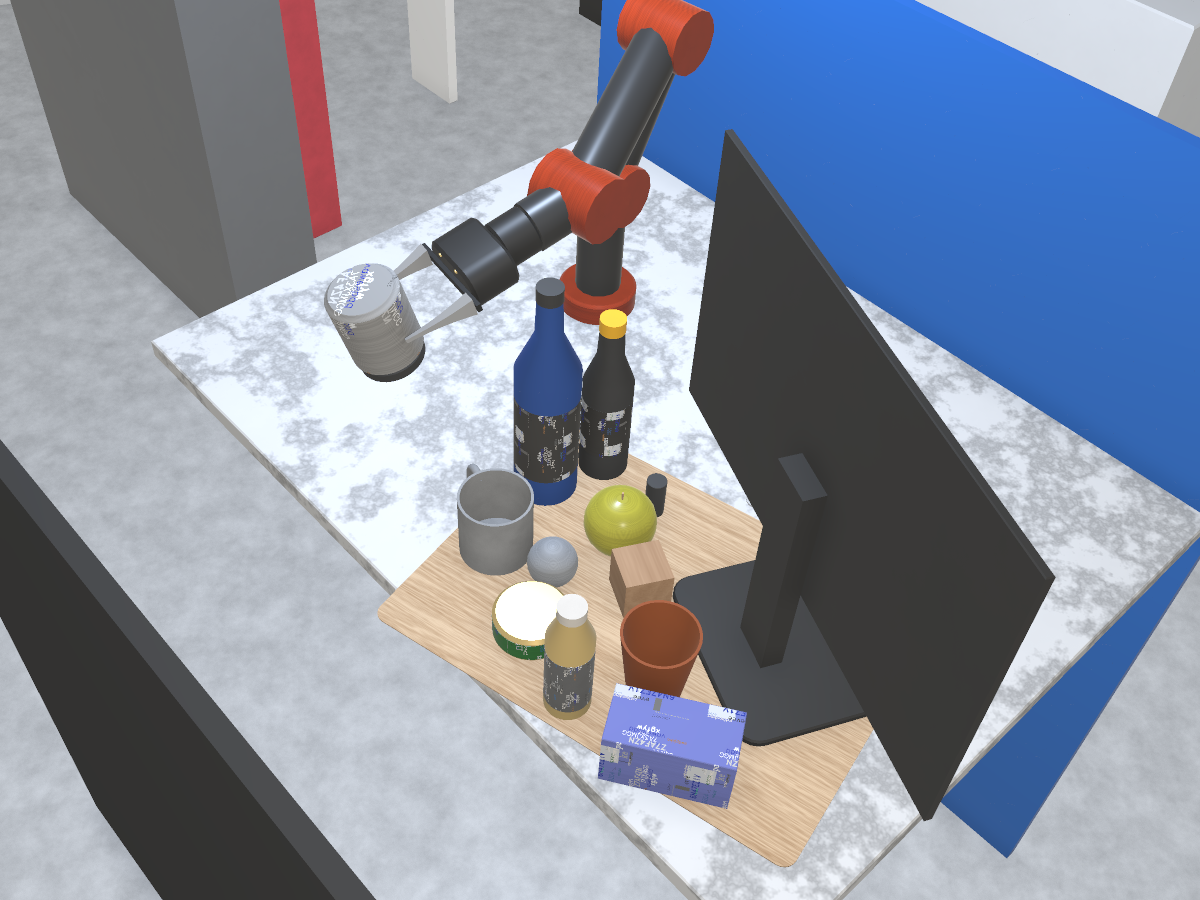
Question: What's the distance to the spot at pixel (465, 823) from the camera position? (in m) Number only.
Answer: 2.17

Question: Camera-to-monitor at (843, 512) range? (in m) Number only.
Answer: 1.12

Question: the mug at (495, 506) further from lens than the bottle at (569, 659)
Write 1 for yes and 0 for no.
Answer: 1

Question: Is the spot at pixel (677, 626) more distant from the camera than 2 m? Write 1 for yes and 0 for no.
Answer: 0

Question: Judging by depth only, is the spot at pixel (57, 399) nearer to the viewer than the spot at pixel (671, 604)? Write 1 for yes and 0 for no.
Answer: 0

Question: How far into the scene is the spot at pixel (586, 633), counting from the camera? (in m) Number only.
Answer: 1.20

Question: What's the camera depth reading for the cup at (659, 645)? (in m) Number only.
Answer: 1.31

